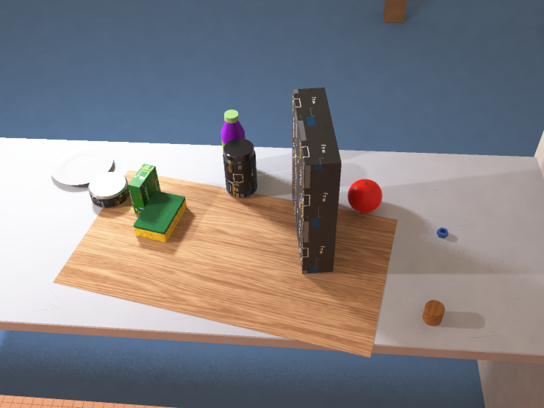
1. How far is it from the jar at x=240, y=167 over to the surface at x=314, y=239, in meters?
0.25
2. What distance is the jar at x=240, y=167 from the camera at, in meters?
1.26
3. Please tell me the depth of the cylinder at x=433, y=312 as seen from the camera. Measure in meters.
1.06
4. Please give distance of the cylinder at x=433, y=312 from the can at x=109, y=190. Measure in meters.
0.71
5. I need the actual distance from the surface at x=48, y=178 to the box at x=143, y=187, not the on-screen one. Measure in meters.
0.28
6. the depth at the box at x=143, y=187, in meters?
1.25
